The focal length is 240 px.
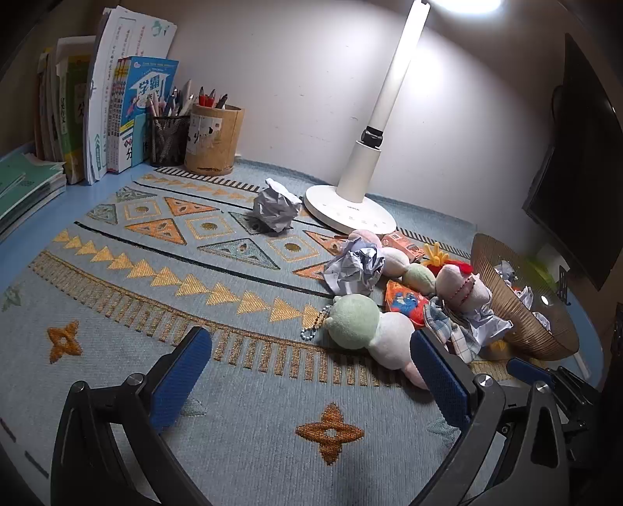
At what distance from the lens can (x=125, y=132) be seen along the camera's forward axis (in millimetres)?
272

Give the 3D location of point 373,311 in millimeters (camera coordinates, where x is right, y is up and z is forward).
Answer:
(50, -40, 178)

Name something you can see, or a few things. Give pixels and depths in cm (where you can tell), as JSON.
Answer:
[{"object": "white desk lamp", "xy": [351, 209], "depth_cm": 36.8}, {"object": "plush toys", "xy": [354, 321], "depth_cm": 16.7}, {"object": "ribbed brown bowl", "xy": [506, 311], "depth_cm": 20.3}, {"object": "pastel plush string", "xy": [374, 331]}]

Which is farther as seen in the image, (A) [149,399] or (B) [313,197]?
(B) [313,197]

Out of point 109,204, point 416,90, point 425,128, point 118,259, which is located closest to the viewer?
point 118,259

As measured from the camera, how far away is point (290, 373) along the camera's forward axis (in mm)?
152

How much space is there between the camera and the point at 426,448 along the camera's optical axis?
0.12m

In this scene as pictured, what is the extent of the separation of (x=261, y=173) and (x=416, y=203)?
0.33 metres

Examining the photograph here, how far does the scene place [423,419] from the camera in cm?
14.0

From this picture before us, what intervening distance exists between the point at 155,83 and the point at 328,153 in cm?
37.0

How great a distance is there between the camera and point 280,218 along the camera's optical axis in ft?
0.89

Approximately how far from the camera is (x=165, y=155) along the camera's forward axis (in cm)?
35.5

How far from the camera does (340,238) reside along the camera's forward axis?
31.9 centimetres

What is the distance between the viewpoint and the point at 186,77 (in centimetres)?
32.7

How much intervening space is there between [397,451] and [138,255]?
0.27 m

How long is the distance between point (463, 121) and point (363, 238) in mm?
383

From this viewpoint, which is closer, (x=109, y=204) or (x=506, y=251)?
(x=109, y=204)

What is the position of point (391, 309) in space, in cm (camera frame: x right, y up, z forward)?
(7.5, -4.5, 20.7)
